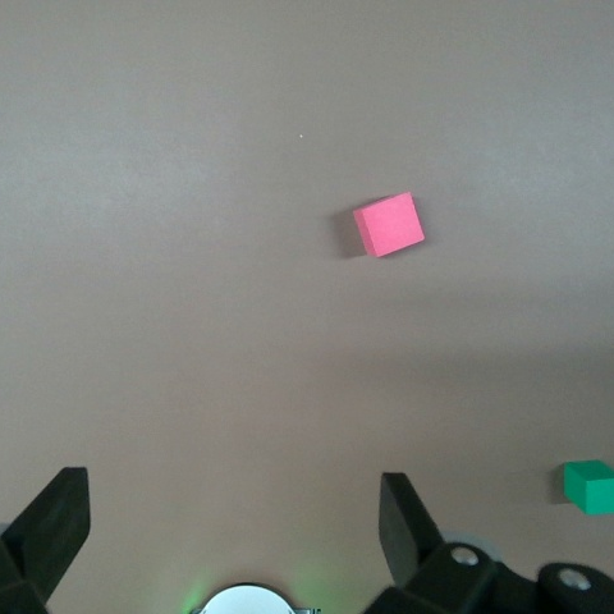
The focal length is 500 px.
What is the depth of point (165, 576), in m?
0.72
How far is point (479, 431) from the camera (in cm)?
67.8
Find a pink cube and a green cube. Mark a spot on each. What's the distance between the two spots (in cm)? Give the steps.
Pink cube: at (388, 223), depth: about 57.4 cm
Green cube: at (592, 485), depth: about 63.9 cm
Difference in the image plane: about 43.4 cm
Depth difference = 63.9 - 57.4 = 6.5 cm
Total distance = sqrt(difference in the image plane^2 + depth difference^2) = sqrt(43.4^2 + 6.5^2) = 43.9 cm
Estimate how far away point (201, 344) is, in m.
0.66
